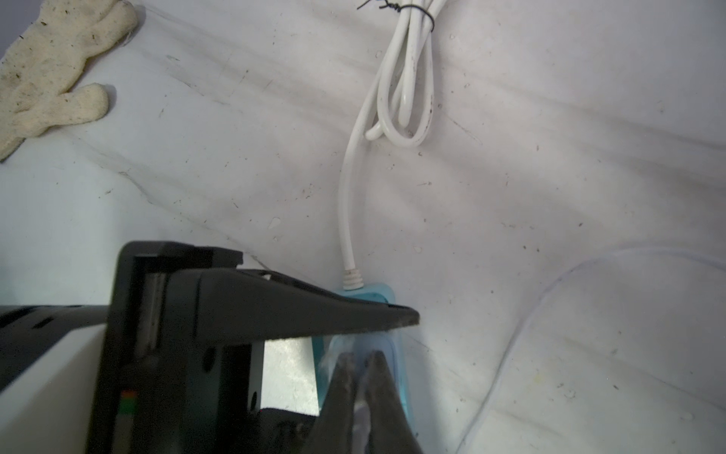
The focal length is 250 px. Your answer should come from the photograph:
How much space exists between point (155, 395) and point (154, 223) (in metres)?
0.183

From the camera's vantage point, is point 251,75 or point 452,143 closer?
point 452,143

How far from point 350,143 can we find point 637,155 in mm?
176

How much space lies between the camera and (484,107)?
170 millimetres

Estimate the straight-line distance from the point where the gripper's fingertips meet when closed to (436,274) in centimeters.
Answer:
8.8

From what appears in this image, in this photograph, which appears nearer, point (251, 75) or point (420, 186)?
point (420, 186)

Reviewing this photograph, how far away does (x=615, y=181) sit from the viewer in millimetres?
151

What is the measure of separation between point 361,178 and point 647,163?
0.171m

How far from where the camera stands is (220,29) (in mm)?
222

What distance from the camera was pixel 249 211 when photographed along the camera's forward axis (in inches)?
7.70

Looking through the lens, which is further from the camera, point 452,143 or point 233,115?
point 233,115

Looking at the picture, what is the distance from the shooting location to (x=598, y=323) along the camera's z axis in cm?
14.6

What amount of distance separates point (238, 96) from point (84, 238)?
0.593 ft

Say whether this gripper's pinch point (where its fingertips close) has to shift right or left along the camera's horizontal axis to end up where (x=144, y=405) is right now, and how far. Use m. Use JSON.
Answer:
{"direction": "left", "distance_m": 0.062}

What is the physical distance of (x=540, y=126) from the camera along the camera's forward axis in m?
0.163

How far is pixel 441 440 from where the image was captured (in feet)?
0.509

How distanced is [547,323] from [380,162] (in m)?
0.139

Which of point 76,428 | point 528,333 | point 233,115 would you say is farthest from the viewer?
point 233,115

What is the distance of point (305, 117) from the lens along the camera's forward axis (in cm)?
19.5

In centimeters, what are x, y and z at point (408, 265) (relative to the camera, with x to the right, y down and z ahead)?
(3.3, 2.6, 16.9)

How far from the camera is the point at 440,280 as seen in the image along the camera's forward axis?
0.164 metres

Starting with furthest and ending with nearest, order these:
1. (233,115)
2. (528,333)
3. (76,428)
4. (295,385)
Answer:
(233,115) → (295,385) → (528,333) → (76,428)

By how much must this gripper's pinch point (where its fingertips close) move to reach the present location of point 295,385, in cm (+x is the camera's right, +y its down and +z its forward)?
(-4.4, 5.3, 8.0)

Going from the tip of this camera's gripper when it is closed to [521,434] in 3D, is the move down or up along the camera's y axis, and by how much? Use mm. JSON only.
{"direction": "down", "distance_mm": 63}

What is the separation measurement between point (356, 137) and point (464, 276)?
0.378 ft

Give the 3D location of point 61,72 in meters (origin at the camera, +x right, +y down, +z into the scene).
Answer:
(-0.295, -0.140, 0.251)

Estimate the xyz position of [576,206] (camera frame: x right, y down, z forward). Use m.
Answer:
(0.132, -0.010, 0.154)
